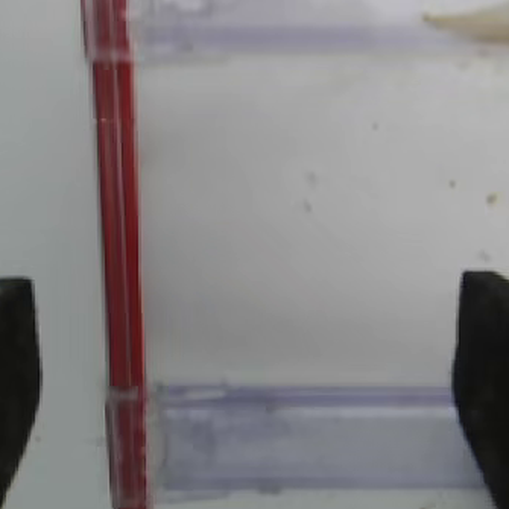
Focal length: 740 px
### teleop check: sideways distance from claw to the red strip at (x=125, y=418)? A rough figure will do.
Around 4 cm left.

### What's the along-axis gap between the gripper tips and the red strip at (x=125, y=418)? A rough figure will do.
9 cm along the approach axis.

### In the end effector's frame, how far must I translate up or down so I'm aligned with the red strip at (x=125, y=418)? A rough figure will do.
It's 9 cm down.

